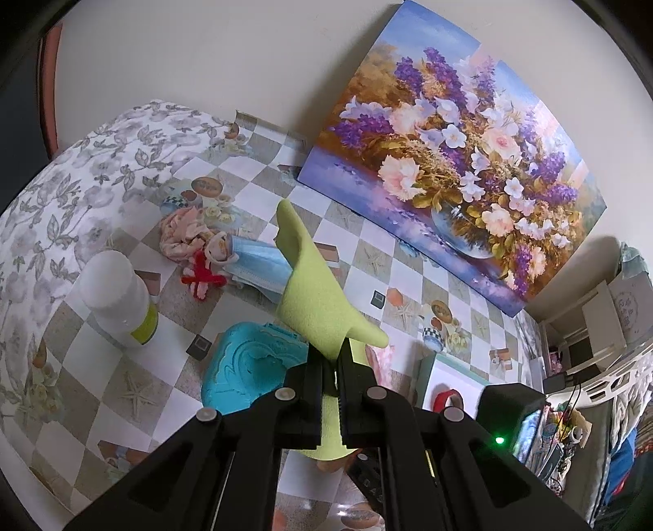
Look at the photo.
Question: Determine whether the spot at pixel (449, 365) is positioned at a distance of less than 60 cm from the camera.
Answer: yes

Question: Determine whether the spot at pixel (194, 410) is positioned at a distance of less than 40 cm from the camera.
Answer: yes

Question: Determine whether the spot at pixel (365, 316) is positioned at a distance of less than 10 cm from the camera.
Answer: no

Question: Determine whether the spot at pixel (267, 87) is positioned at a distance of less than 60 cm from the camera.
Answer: yes

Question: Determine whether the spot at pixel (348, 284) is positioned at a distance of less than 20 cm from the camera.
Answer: no

